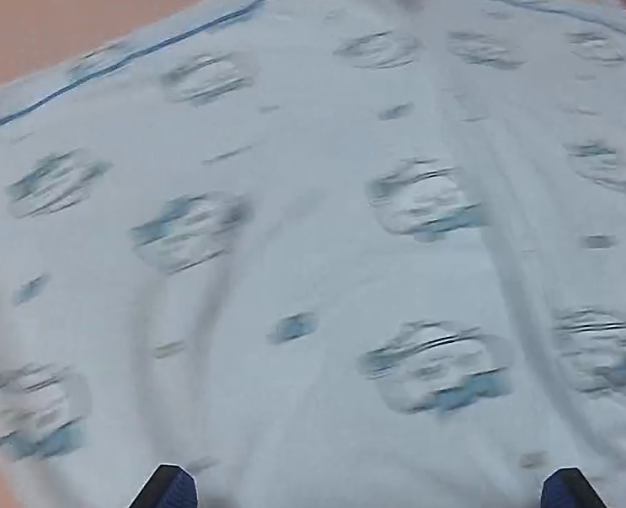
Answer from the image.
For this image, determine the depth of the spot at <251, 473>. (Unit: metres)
0.135
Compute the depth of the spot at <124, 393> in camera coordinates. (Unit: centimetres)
15.0
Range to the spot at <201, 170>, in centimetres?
20.2
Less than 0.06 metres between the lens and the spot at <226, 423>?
No.
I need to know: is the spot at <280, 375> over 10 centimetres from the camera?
Yes.
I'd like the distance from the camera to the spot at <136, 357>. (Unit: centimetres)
15.6
